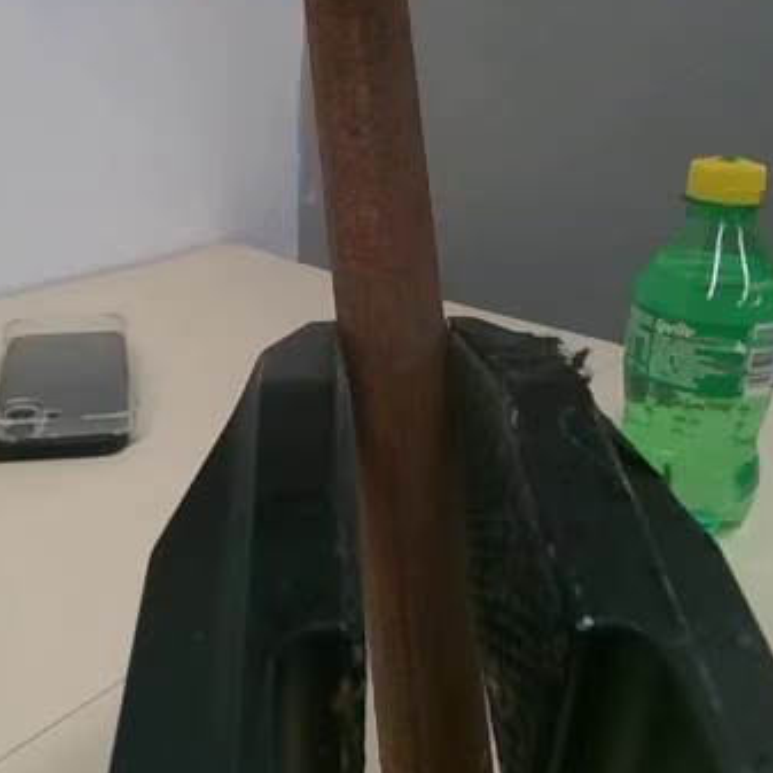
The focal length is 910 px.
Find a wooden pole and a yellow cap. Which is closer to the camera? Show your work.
Wooden pole: pixel (368, 104), depth ≈ 9.8 cm
Yellow cap: pixel (728, 182), depth ≈ 35.5 cm
Compare the depths: 9.8 < 35.5
Closer to the camera: wooden pole
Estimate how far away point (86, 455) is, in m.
0.46
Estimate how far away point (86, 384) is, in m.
0.53
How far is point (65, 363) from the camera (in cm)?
55.4
